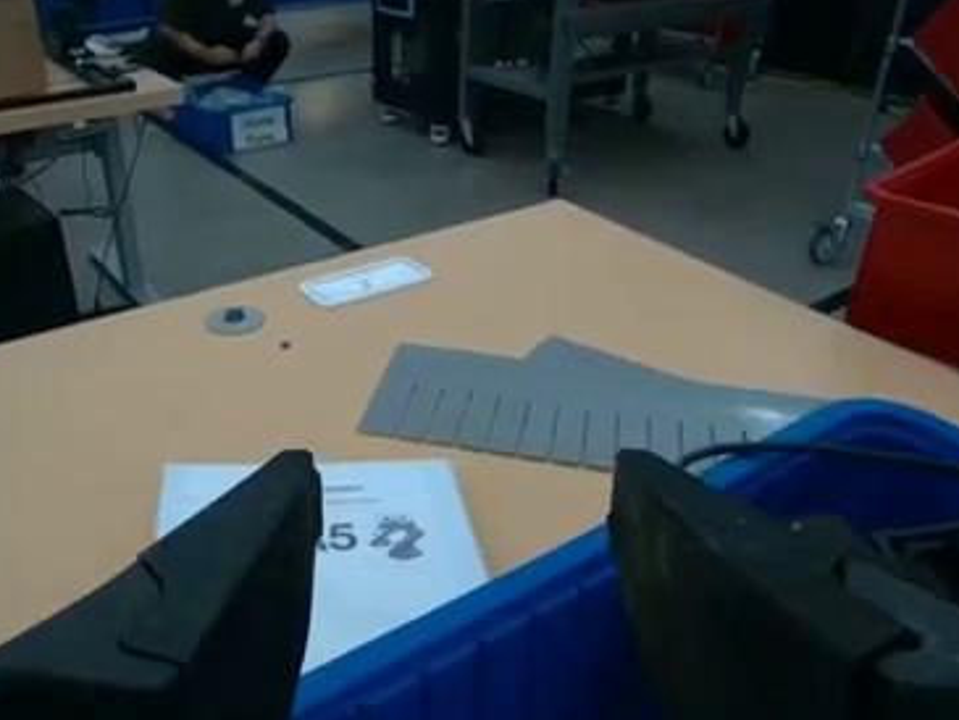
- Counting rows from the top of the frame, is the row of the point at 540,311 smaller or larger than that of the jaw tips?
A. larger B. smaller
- B.
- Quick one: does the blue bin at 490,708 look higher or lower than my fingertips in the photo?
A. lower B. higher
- A.
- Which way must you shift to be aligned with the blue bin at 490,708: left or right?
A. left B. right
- B.
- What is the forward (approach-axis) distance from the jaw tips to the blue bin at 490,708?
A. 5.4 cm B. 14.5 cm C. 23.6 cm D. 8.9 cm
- C.
